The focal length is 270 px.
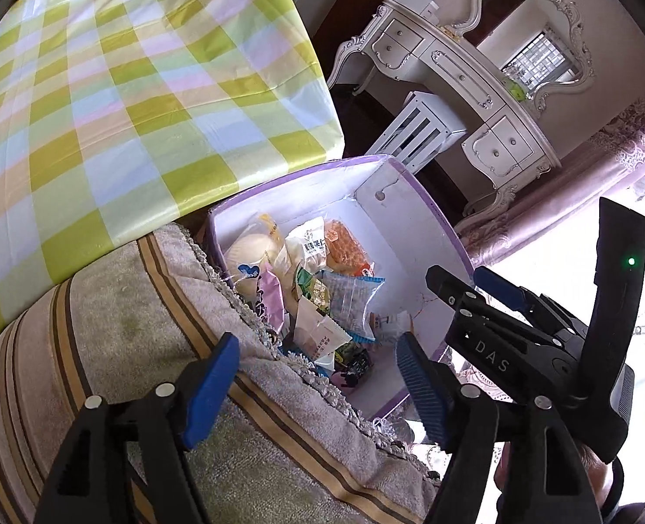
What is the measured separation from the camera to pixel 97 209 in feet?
0.475

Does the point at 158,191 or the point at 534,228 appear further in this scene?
the point at 534,228

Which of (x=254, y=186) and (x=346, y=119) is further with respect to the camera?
(x=346, y=119)

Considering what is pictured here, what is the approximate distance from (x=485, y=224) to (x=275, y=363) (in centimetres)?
134.8

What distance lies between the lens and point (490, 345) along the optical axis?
0.107m

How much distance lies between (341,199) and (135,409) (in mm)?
440

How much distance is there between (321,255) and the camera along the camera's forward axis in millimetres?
340

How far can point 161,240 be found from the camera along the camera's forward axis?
6.81 inches

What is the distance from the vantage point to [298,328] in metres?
0.264

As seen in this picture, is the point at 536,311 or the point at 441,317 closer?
the point at 536,311

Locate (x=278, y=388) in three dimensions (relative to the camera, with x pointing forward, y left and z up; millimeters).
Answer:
(112, 20, -58)

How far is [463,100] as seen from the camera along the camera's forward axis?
1.099m

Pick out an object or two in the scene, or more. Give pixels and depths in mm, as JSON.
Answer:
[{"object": "striped cushion", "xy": [111, 353], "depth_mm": 88}, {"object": "checked tablecloth", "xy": [120, 88], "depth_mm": 188}]

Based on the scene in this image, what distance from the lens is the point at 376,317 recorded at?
1.284ft

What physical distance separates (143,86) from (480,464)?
1.246 ft

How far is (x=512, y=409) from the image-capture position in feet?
0.221

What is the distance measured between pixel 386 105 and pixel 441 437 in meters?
1.998

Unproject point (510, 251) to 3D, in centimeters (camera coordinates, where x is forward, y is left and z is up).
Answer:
(100.0, -84.6, 5.4)
